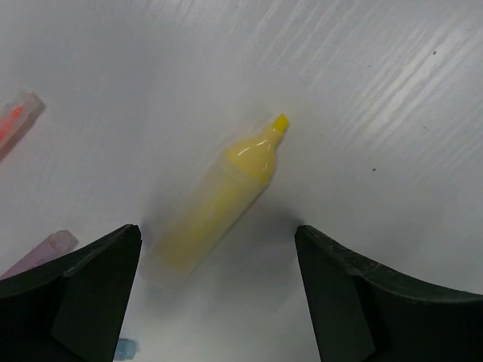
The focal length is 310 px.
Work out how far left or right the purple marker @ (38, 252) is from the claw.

Left by 9.6 cm.

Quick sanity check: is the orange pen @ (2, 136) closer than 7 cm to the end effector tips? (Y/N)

N.

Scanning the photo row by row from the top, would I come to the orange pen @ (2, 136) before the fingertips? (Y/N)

Y.

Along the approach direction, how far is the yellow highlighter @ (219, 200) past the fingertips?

0.5 cm.

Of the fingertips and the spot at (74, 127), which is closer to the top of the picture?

The spot at (74, 127).

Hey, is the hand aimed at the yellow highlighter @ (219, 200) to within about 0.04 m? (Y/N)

Y.

